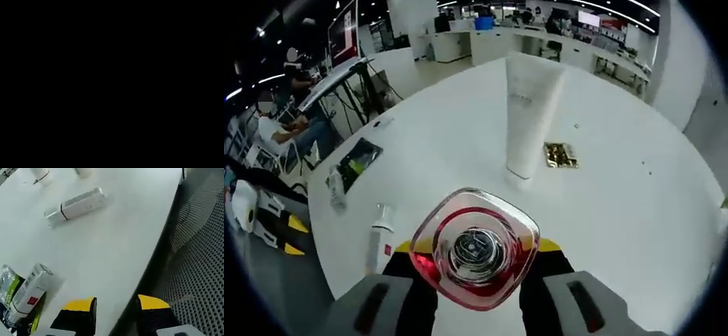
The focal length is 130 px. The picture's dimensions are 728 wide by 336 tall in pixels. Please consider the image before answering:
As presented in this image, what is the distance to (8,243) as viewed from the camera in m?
0.259

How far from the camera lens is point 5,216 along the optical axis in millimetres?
336

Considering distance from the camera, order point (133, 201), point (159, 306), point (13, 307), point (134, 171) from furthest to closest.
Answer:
point (134, 171), point (133, 201), point (13, 307), point (159, 306)

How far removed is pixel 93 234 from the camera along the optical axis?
20.8 centimetres

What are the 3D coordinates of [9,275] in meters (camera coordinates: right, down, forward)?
(-0.211, 0.056, 0.208)

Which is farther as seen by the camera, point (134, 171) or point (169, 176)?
point (134, 171)

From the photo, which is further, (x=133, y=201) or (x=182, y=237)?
(x=133, y=201)

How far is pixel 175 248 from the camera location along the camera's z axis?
0.179 metres

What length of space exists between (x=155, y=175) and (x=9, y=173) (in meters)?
4.950

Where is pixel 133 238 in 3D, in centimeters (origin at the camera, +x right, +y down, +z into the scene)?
(3.1, -2.0, 18.9)

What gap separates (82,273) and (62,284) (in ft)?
0.114

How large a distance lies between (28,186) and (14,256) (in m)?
0.331

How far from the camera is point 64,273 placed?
18.9 centimetres

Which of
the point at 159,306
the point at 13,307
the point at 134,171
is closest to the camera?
the point at 159,306

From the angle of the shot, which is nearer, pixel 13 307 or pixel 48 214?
pixel 13 307

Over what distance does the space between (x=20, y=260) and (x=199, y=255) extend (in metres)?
0.307

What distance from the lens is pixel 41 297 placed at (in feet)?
0.578

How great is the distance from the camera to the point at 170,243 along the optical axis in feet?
0.614

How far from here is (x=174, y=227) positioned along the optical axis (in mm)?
195

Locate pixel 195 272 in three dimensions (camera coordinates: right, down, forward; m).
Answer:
(0.096, 0.026, 0.129)

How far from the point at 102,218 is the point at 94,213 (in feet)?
0.070

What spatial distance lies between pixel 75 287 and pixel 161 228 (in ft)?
0.493

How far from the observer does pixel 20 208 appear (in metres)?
0.322
